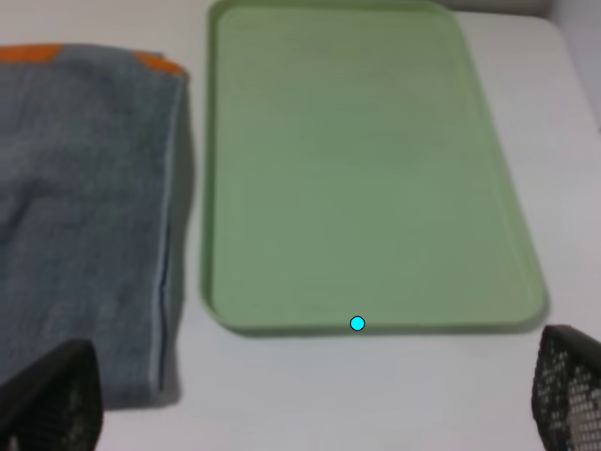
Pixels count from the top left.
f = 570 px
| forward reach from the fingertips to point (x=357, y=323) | 0.27 meters. |
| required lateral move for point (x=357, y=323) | Right. |
